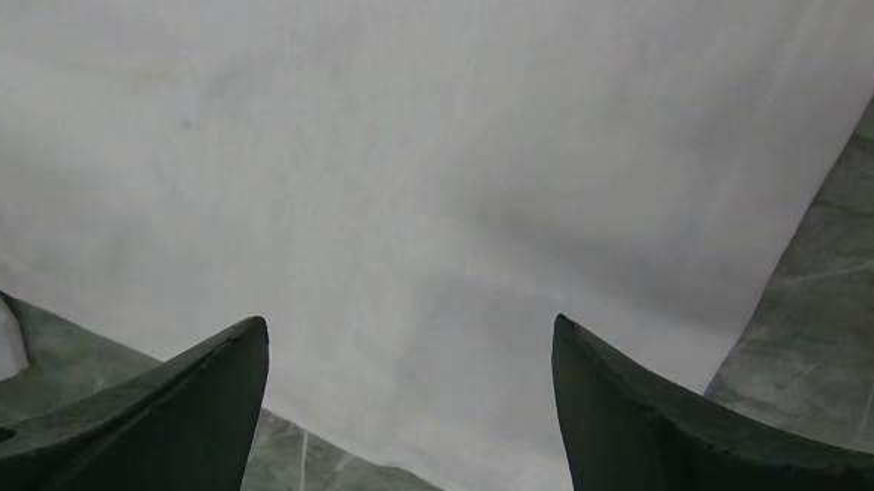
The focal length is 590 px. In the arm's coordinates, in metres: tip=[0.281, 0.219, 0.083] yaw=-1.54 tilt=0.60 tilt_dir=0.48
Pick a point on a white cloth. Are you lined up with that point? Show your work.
White cloth: at (404, 131)
Going straight down, the gripper lands at: (470, 249)
Error right in the image ≈ -0.024 m
Error up in the image ≈ 0.041 m
Image right, in the arm's axes = (cos(yaw), sin(yaw)) = (cos(-1.54), sin(-1.54)) = (0.031, -1.000)
Image up, in the arm's axes = (-sin(yaw), cos(yaw)) = (1.000, 0.031)
Move = error right · image right + error up · image up = -0.024 · (0.031, -1.000) + 0.041 · (1.000, 0.031) = (0.040, 0.025) m
Goal = tip + move = (0.281, 0.219) + (0.040, 0.025) = (0.321, 0.244) m
Distance to move = √(0.040² + 0.025²) = 0.047 m
Lined up (within 0.02 m)? 0.047 ≥ 0.02, so no
